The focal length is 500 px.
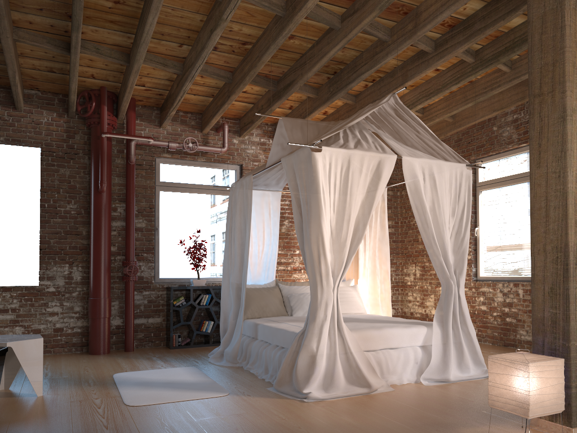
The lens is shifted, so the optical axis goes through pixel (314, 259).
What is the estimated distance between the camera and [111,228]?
21.4 ft

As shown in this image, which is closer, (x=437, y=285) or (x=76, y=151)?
(x=76, y=151)

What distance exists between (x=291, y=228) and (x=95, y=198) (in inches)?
114

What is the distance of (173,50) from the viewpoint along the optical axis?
5.43m

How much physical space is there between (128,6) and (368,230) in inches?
149

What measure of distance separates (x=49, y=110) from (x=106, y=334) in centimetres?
299

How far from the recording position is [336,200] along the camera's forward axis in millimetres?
4306

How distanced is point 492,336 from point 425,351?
260 centimetres

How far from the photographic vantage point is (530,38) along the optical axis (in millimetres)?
3310

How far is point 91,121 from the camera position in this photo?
6.34 m

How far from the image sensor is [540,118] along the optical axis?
3.24 meters

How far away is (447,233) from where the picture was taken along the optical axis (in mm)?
4788

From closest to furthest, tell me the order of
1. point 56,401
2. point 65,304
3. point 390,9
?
point 56,401 < point 390,9 < point 65,304

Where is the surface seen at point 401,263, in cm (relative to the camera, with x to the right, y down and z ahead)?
(157, 6, 883)

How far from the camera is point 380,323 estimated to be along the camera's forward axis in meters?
5.05

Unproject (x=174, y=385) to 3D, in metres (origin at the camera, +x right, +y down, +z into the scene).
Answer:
(-1.25, 1.14, 4.50)

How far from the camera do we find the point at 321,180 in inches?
165

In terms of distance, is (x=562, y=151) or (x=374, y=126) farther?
(x=374, y=126)

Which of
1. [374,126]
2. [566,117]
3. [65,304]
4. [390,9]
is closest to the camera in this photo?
[566,117]

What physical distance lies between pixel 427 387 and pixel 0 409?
11.4ft

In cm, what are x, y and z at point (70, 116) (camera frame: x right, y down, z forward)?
(-319, -187, 652)

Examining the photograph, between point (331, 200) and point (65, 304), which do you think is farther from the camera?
point (65, 304)

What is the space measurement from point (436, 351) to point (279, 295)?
2.20m
